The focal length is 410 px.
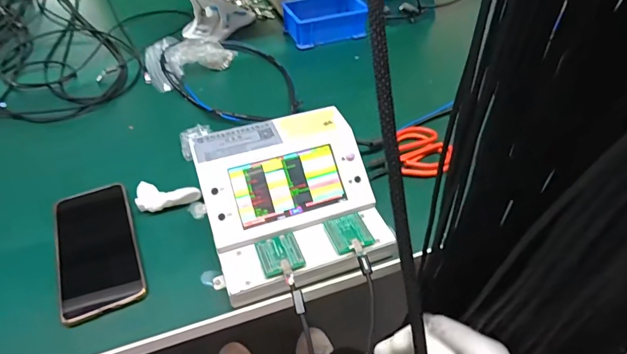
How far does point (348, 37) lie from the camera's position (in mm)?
756

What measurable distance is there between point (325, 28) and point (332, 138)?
1.187ft

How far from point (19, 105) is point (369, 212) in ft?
1.790

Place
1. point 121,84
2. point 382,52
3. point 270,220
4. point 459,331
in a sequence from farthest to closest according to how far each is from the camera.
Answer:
point 382,52, point 121,84, point 270,220, point 459,331

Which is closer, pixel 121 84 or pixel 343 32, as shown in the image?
pixel 121 84

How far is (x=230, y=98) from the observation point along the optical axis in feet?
2.295

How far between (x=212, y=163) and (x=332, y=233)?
13.9cm

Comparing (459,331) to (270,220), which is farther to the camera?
(270,220)

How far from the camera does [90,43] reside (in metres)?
0.728

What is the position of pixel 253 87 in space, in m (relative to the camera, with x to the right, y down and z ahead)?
(-0.105, -0.157, 0.707)

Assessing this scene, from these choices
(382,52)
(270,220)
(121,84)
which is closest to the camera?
(270,220)

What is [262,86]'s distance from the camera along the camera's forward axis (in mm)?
708

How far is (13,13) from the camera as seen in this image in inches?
31.33

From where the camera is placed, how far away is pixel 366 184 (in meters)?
0.434

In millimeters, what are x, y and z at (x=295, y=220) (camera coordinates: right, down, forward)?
(-18, 43, 414)

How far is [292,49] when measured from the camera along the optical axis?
2.503 feet

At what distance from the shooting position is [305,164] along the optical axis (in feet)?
1.405

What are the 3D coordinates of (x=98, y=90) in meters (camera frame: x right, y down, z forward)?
(-0.339, -0.136, 0.635)

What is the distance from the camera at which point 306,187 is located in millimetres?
424

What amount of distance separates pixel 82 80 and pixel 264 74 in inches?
11.64

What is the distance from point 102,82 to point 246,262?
44.2cm

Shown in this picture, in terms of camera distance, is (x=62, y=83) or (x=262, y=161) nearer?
(x=262, y=161)

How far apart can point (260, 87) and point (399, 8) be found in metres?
0.326
